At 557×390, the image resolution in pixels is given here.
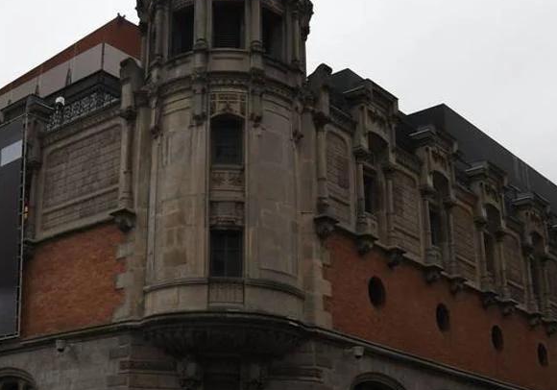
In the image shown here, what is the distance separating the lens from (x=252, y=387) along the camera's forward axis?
2528 cm

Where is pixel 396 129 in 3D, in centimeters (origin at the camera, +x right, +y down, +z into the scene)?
(486, -272, 3540)

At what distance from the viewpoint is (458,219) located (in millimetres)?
37711

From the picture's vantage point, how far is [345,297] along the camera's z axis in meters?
29.1

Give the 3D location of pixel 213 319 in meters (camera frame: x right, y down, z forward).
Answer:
(-1.88, 3.60, 24.46)

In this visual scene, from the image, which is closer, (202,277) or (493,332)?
(202,277)

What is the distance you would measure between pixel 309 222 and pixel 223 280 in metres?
4.42

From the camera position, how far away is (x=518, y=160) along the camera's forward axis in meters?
51.3

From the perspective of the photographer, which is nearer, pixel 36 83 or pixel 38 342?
pixel 38 342

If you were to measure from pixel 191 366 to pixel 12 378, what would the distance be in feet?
28.3

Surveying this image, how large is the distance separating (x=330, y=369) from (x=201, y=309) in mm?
5105

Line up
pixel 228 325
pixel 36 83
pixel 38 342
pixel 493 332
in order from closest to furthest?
pixel 228 325 → pixel 38 342 → pixel 493 332 → pixel 36 83

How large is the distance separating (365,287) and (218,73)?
364 inches

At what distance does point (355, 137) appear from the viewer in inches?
1260

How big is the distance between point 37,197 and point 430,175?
16.1 metres

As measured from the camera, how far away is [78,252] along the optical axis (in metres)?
29.4

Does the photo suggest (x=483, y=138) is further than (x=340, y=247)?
Yes

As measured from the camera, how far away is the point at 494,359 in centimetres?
3703

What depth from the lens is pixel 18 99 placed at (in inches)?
1708

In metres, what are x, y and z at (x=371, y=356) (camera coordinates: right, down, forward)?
(3.17, 5.56, 29.22)

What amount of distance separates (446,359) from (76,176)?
1602 cm

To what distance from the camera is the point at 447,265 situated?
3575cm

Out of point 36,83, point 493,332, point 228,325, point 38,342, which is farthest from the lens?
point 36,83
